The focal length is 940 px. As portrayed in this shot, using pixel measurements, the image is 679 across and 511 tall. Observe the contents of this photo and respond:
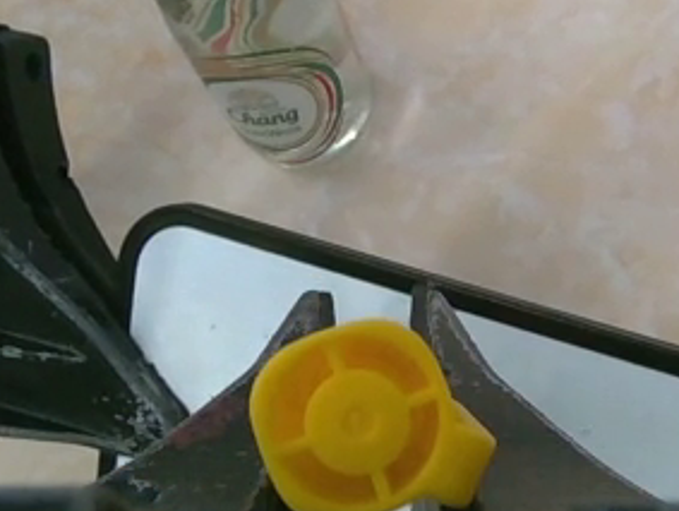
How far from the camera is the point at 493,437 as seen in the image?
9.6cm

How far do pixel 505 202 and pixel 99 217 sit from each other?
7.64 inches

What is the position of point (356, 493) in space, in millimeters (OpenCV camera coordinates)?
(2, 20, 82)

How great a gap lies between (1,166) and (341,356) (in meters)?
0.193

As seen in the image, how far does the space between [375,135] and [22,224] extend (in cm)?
21.6

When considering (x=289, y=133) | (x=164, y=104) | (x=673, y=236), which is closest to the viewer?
(x=673, y=236)

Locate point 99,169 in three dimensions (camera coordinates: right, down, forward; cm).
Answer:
(-11.8, -4.3, 47.0)

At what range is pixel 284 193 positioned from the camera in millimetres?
433

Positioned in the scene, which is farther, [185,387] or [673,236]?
[673,236]

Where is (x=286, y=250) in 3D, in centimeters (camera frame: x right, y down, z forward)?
(-1.3, -0.1, 23.4)

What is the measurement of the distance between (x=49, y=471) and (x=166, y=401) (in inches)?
7.15

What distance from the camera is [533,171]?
0.402 m

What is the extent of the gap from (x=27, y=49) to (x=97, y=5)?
0.880 feet

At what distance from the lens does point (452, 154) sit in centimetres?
41.7

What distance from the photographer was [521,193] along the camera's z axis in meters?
0.399

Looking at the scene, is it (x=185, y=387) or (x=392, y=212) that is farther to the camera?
(x=392, y=212)

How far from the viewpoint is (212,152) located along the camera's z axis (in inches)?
17.93

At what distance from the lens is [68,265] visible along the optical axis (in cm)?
25.3

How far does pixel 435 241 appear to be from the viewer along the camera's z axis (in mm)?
400

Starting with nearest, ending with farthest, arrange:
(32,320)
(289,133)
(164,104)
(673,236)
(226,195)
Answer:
(32,320), (673,236), (289,133), (226,195), (164,104)

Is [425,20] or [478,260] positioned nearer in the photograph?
[478,260]

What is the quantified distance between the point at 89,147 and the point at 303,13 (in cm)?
17.1

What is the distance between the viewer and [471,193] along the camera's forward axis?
40.6cm
